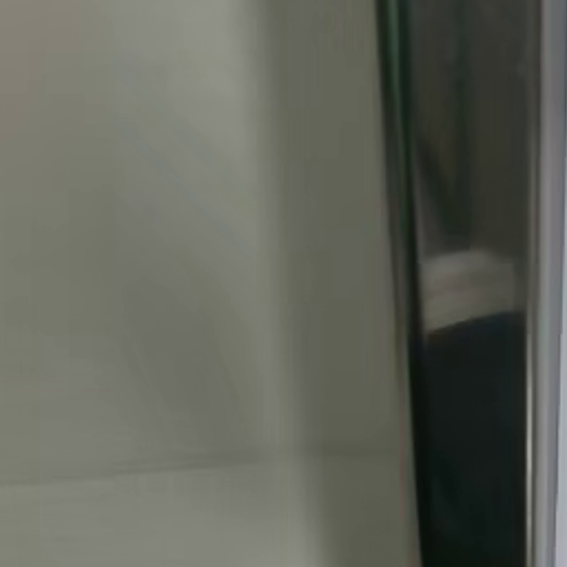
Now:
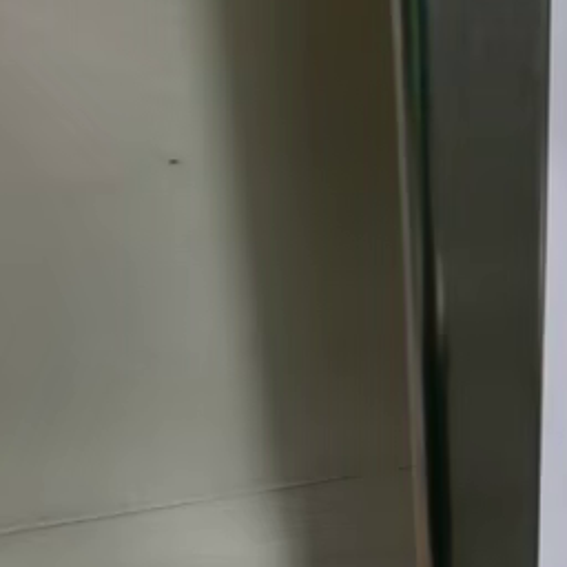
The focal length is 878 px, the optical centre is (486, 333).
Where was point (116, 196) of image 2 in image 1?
out of view
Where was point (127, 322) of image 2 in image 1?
out of view
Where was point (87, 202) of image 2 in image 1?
out of view
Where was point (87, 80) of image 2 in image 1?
out of view
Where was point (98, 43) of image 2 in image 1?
out of view
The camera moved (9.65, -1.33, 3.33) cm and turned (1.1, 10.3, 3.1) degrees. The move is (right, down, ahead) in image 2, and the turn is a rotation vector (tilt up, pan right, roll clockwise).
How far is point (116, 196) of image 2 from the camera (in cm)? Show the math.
Match in image 1: out of view, so can't triangulate
Depth ≈ 9.3 cm
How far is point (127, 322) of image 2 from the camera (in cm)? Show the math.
Match in image 1: out of view, so can't triangulate
Depth ≈ 9.8 cm
